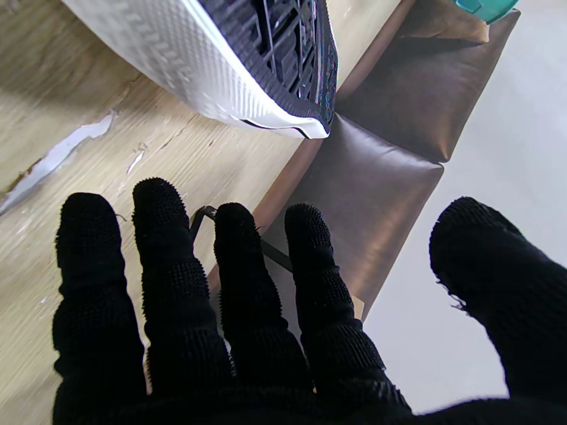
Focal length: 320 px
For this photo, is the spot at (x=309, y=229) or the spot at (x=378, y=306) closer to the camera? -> The spot at (x=309, y=229), by the look of it.
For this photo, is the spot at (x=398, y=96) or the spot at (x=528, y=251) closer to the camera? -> The spot at (x=528, y=251), by the look of it.
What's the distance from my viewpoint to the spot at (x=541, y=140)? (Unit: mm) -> Depth: 533mm.
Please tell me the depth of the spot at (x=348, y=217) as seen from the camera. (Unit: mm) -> Roughly 496mm.
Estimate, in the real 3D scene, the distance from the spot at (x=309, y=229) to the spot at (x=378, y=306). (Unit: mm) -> I get 386mm.
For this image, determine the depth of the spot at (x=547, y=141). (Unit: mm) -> About 533mm from the camera.
